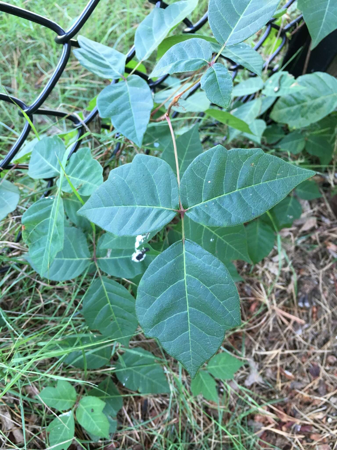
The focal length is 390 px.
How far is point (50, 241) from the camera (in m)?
0.276
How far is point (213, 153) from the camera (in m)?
0.226
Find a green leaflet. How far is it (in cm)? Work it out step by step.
Location: (188, 303)
Opposite edges: (179, 242), (195, 376)
Apparent size = sqrt((195 - 179)^2 + (376 - 242)^2) = 135 px
Physical size ≈ 8.0 cm
Depth = focal length * physical size / apparent size = 390 * 8.0 / 135 = 23.1 cm
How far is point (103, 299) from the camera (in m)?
0.306
